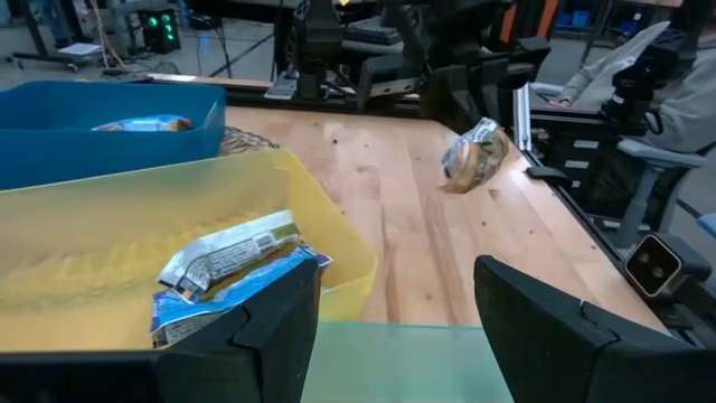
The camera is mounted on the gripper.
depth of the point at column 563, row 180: 0.502 m
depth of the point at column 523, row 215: 0.423 m
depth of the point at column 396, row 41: 0.923 m
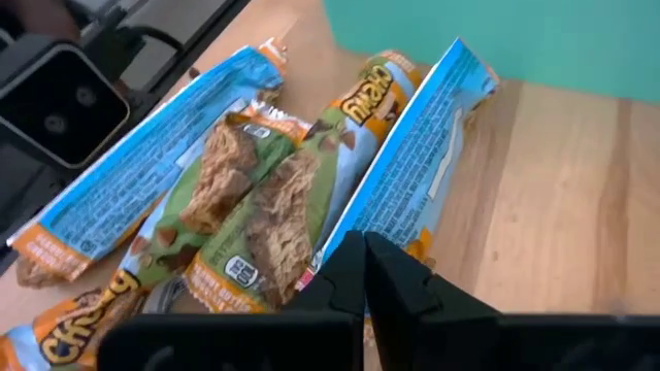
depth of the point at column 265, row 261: 0.110 m
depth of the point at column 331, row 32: 0.185 m
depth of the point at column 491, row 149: 0.139 m
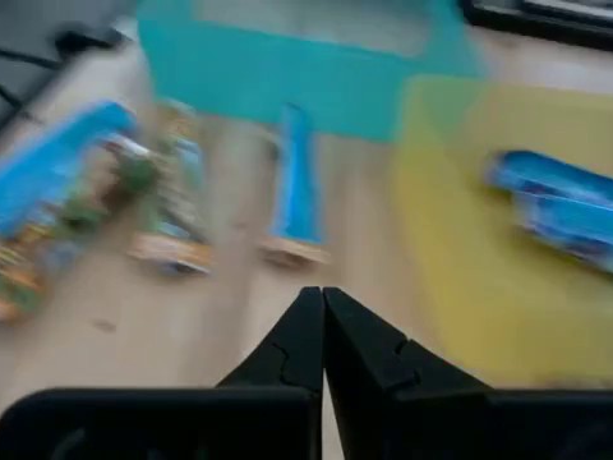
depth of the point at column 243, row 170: 0.284 m
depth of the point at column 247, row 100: 0.310 m
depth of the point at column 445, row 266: 0.256 m
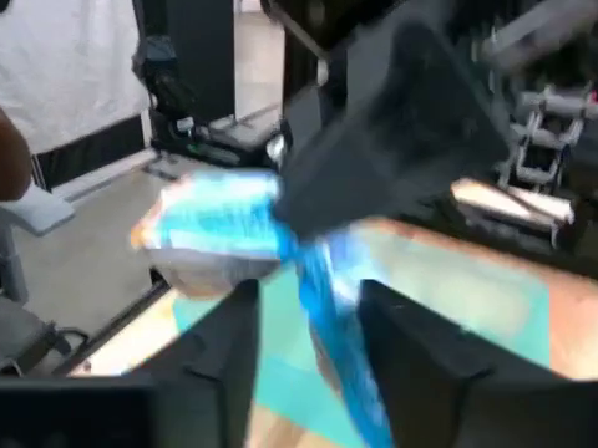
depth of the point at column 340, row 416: 0.266 m
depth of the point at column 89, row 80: 2.057 m
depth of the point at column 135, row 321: 0.363 m
